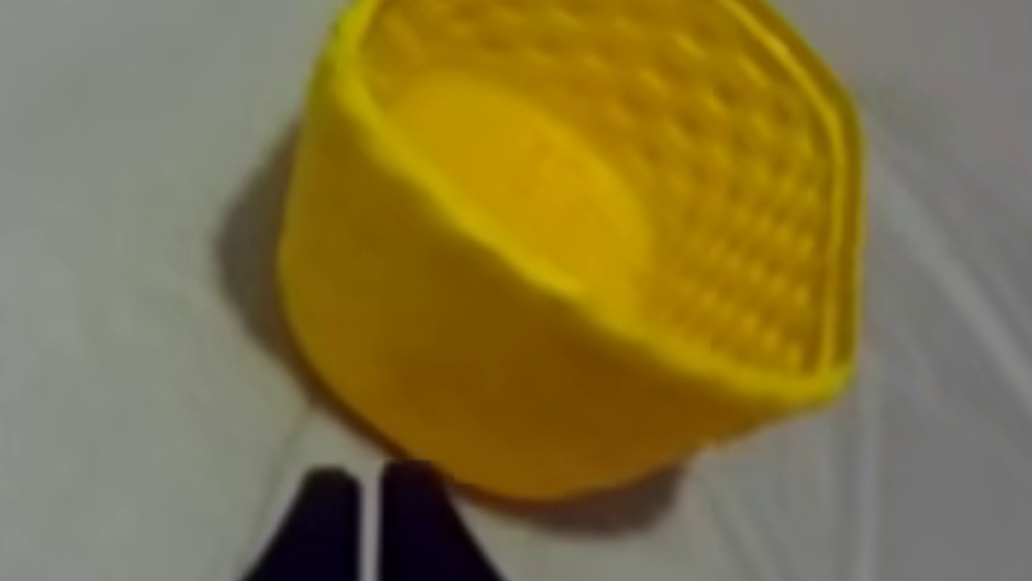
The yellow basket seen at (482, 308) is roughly 16 centimetres across.
